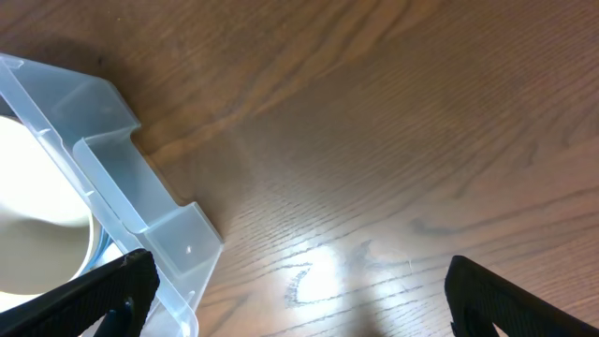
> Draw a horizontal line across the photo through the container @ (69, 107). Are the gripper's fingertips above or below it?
below
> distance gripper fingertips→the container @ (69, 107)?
about 27.1cm
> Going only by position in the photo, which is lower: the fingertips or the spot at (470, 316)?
the spot at (470, 316)
